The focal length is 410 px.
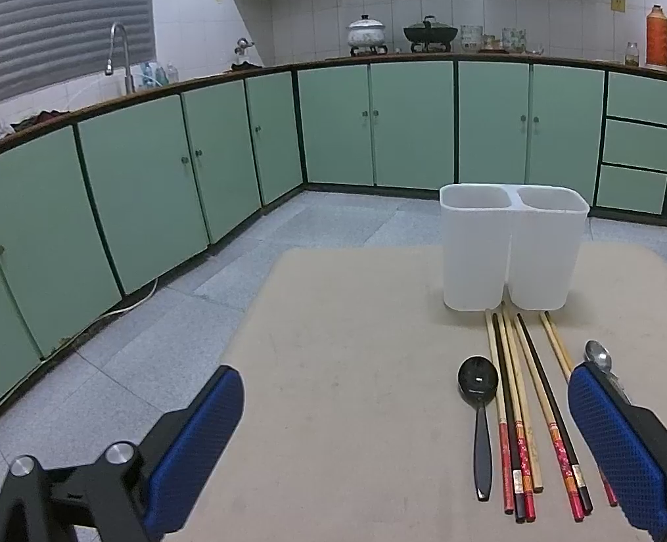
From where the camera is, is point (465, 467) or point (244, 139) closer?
point (465, 467)

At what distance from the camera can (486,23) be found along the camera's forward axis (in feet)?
6.31

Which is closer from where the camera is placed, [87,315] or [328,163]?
[87,315]

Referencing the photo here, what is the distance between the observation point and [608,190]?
159.8 cm

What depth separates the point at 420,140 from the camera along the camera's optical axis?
1983mm

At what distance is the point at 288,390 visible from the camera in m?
0.36

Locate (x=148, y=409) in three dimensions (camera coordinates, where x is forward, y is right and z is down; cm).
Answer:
(102.2, -54.3, 39.3)

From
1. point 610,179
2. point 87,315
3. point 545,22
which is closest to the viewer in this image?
point 87,315

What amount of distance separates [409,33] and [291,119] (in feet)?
2.73

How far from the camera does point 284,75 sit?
207.6 centimetres

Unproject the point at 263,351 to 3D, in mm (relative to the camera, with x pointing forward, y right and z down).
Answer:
(410, -74, 83)

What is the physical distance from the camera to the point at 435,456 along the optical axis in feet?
0.90

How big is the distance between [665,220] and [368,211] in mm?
1565

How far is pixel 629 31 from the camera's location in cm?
150.7

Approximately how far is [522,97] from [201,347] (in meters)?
1.72

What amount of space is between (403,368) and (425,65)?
1827mm

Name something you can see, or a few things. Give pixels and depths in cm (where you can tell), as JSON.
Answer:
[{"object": "metal spoon", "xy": [600, 359]}, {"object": "black spoon", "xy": [480, 408], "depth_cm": 30.1}, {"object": "sink tap", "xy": [128, 77], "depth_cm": 163.3}, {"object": "beige table", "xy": [353, 461], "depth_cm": 28.1}, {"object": "white two-compartment holder", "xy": [511, 257], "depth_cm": 38.1}]

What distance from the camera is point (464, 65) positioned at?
167.3 cm
